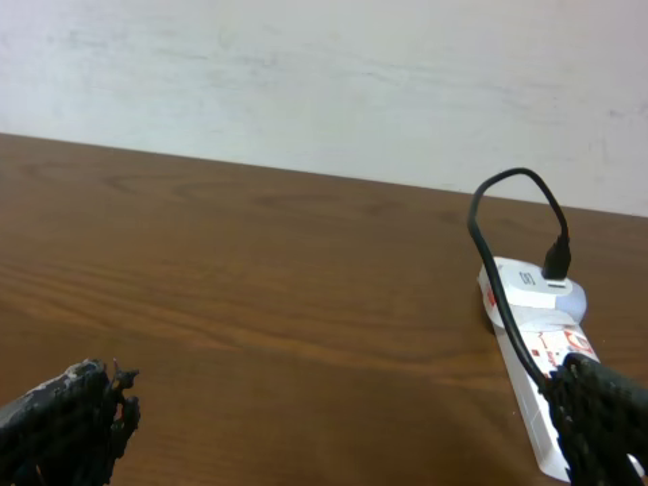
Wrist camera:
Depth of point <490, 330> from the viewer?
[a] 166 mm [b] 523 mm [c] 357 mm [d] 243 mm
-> [c]
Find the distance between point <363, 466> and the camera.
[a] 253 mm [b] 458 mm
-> [a]
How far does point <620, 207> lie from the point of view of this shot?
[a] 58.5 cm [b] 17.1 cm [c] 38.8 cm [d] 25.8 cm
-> [a]
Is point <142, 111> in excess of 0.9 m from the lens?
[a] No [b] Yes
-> [a]
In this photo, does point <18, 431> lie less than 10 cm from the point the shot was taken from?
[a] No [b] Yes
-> [b]
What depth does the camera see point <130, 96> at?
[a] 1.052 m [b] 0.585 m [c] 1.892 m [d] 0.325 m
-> [b]
